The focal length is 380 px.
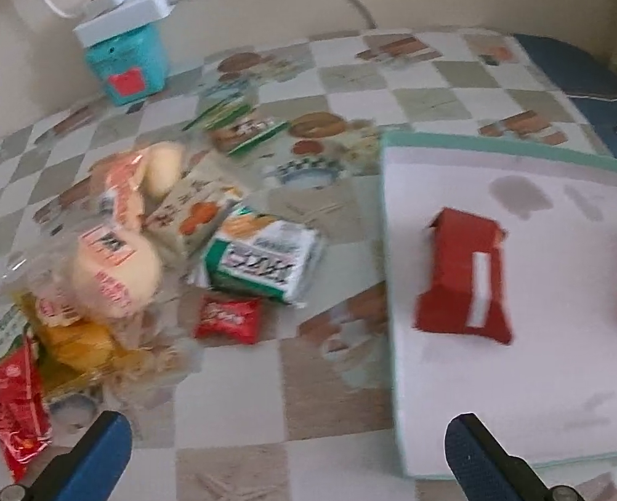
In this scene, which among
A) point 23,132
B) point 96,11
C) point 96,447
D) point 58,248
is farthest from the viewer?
point 23,132

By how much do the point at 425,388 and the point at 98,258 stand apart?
198mm

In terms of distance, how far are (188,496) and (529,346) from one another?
0.221m

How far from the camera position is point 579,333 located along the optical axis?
0.200 m

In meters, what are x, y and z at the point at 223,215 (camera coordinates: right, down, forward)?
(-0.058, -0.025, 0.255)

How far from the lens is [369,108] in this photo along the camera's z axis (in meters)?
0.342

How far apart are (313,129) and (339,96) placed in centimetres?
6.1

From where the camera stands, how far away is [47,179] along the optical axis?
0.350m

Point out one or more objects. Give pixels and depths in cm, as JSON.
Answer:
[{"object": "teal box", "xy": [124, 66], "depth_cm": 36.4}, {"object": "small red sweet pack", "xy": [229, 318], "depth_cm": 21.9}, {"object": "red packet", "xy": [463, 278], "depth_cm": 20.1}, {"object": "green-white biscuit pack", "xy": [263, 260], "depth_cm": 22.3}, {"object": "shallow teal-rimmed tray", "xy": [555, 442], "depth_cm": 16.5}]

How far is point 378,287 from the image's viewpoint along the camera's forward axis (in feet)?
0.773

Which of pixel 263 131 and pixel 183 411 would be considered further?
pixel 263 131

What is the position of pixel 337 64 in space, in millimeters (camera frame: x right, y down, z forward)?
(35, -214, 396)

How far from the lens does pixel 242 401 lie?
20.1 cm

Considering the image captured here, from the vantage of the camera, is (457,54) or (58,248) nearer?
(58,248)

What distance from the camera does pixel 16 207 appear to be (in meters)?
0.333

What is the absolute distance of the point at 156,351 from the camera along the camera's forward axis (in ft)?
0.734

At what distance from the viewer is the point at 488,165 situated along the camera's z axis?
0.925 ft

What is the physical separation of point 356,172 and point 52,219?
288 millimetres
